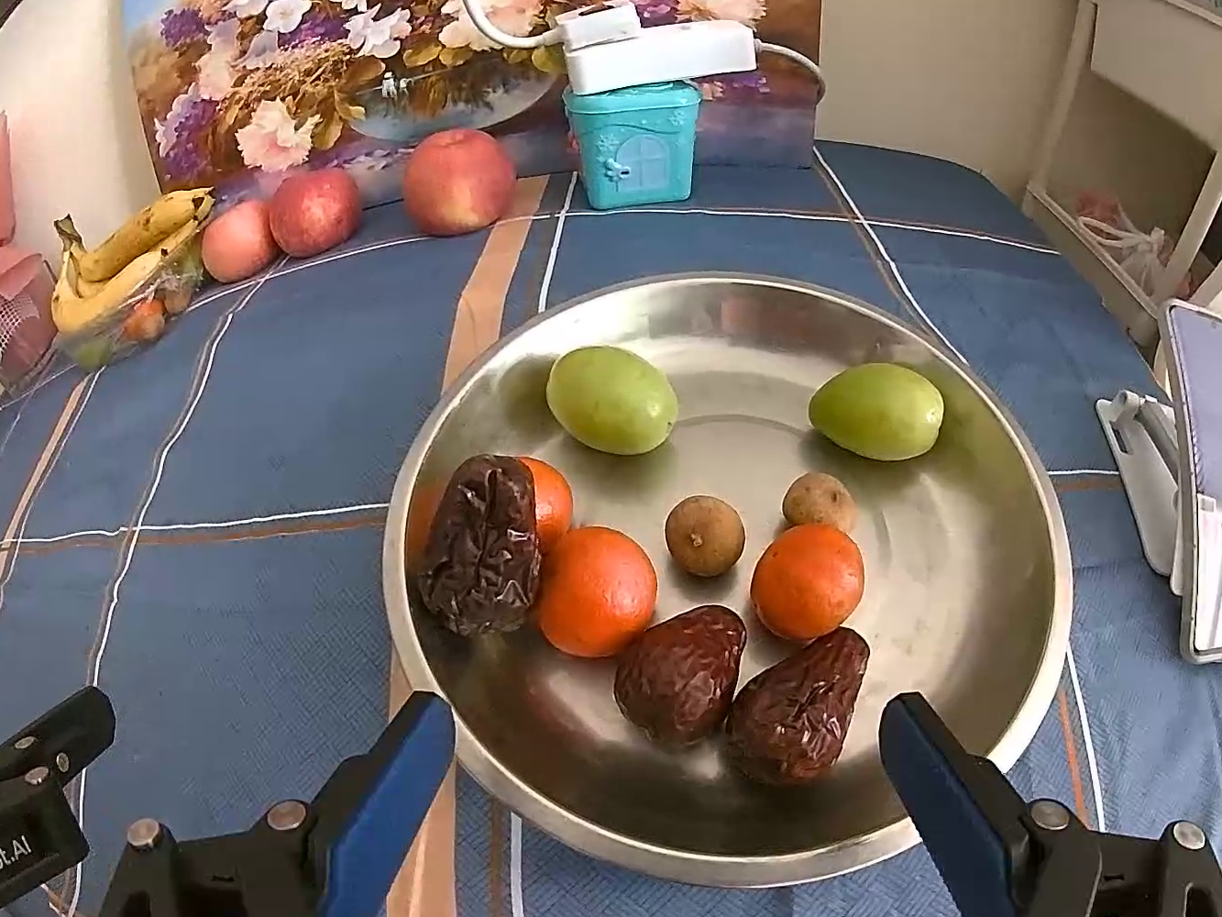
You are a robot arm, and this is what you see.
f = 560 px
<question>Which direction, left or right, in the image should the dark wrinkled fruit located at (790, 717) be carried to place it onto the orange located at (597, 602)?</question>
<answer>left</answer>
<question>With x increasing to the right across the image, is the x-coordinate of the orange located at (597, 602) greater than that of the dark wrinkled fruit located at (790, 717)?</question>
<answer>no</answer>
